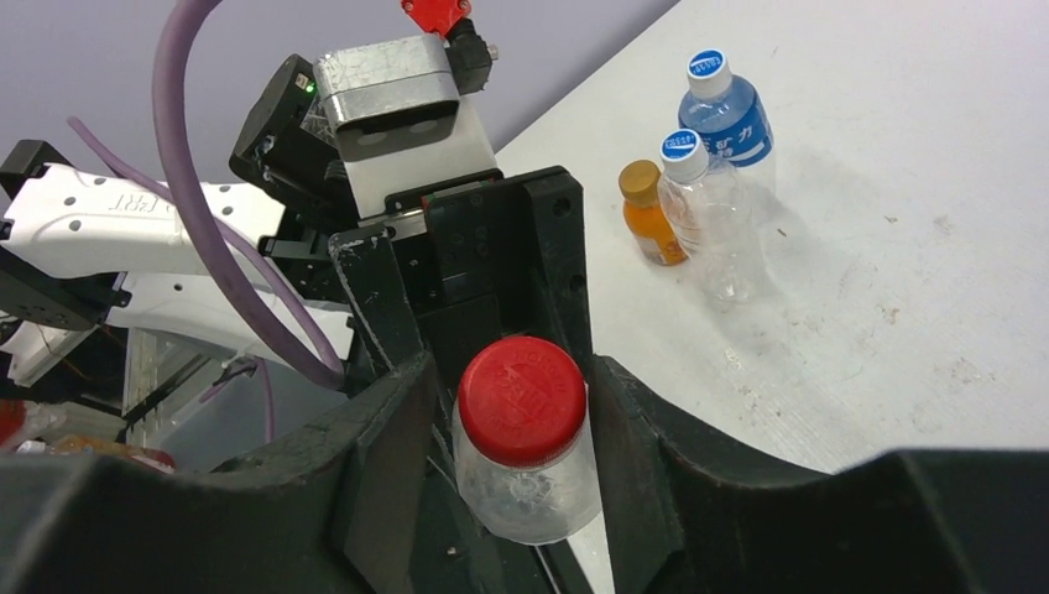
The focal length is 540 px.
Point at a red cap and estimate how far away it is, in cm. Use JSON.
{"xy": [522, 390], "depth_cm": 12.4}
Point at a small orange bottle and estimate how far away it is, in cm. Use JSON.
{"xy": [638, 178], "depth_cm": 50.5}
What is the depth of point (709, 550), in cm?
6.0
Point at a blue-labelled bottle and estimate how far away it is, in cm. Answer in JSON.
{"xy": [723, 111], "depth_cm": 42.5}
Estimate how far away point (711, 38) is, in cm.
70.5
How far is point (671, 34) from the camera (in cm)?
74.6
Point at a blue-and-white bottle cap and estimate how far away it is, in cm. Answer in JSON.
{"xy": [708, 64], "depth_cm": 40.4}
